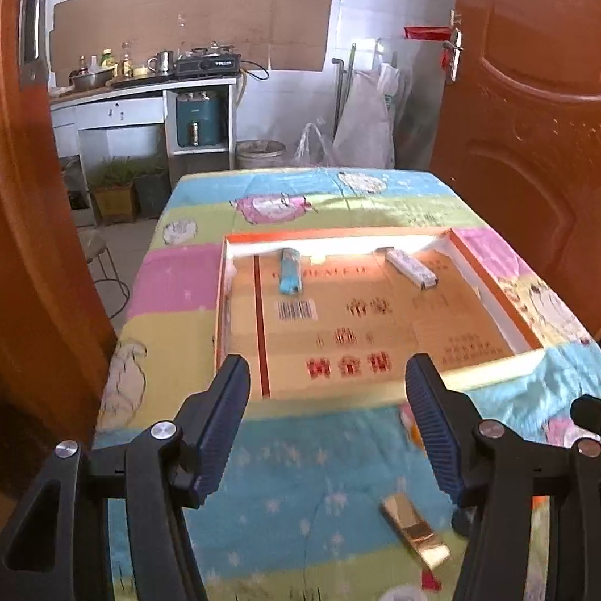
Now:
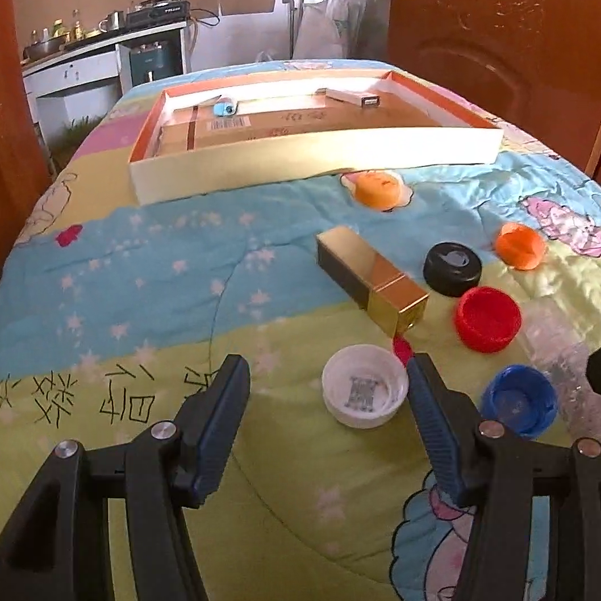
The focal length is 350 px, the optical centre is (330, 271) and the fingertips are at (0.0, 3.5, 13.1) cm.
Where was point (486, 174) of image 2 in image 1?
[521, 394]
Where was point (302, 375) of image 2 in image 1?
[364, 595]
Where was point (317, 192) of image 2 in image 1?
[380, 431]
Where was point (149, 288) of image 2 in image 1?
[252, 526]
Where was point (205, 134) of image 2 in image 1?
[274, 328]
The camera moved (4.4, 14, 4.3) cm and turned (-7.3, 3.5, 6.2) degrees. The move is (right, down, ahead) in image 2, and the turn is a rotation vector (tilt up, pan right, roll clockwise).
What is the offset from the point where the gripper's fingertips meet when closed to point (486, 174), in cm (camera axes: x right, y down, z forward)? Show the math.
Match in image 1: (521, 394)
Lens distortion: too large to triangulate
Estimated depth ~ 26.0 cm
Right of the camera ~ 12.9 cm
Down from the camera ~ -8.0 cm
Offset = (right, down, depth) - fingertips = (12.9, -8.0, 26.0) - (0.0, 3.5, 13.1) = (12.9, -11.5, 12.9) cm
Between the fingers? no
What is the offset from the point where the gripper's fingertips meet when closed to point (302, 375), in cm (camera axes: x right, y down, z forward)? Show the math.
Match in image 1: (364, 595)
Lens distortion: too large to triangulate
Estimated depth ~ 13.1 cm
Right of the camera = (x - centre x) * depth / focal length = (302 - 330) * 13.1 / 350 = -1.0 cm
Down from the camera = (y - centre y) * depth / focal length = (375 - 271) * 13.1 / 350 = 3.9 cm
Offset = (right, down, depth) - fingertips = (-1.0, 3.9, 13.1) - (0.0, 3.5, 13.1) = (-1.0, 0.4, 0.0) cm
Between the fingers? yes
